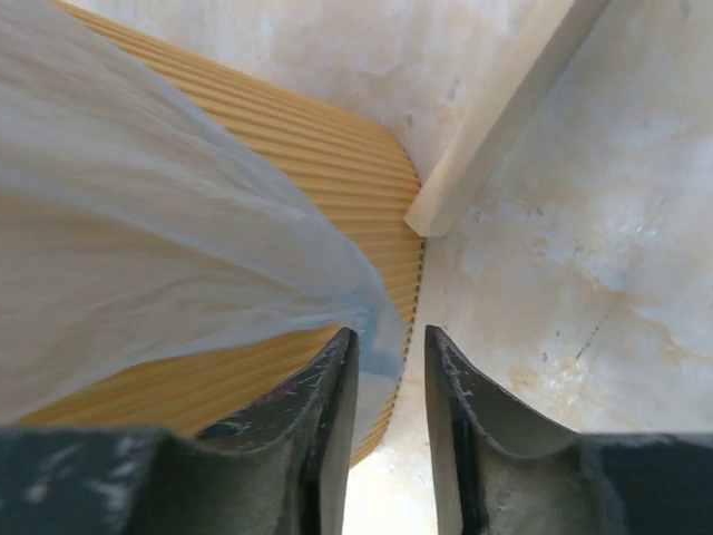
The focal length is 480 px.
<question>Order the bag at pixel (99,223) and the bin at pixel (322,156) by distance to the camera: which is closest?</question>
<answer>The bag</answer>
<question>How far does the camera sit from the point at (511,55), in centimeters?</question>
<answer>17.2 cm</answer>
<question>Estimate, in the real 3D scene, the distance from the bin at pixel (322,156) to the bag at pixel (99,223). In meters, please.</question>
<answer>0.082 m</answer>
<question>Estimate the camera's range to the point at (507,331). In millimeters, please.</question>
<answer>205 mm</answer>
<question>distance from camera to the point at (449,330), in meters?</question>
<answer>0.224 m</answer>
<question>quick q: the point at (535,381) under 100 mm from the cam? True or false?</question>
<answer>False</answer>
